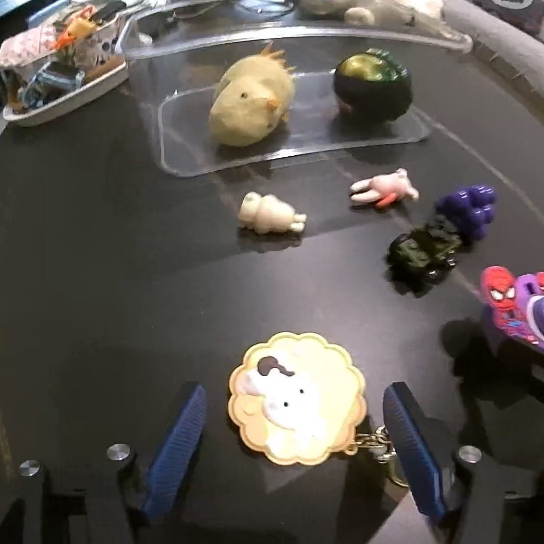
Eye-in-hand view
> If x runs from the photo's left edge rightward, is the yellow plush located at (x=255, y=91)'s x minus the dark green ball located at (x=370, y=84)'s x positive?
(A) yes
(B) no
(B)
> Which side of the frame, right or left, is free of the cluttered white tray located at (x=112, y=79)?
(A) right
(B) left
(A)
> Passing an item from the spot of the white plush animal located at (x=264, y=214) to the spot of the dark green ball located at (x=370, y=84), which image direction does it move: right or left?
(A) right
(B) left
(A)
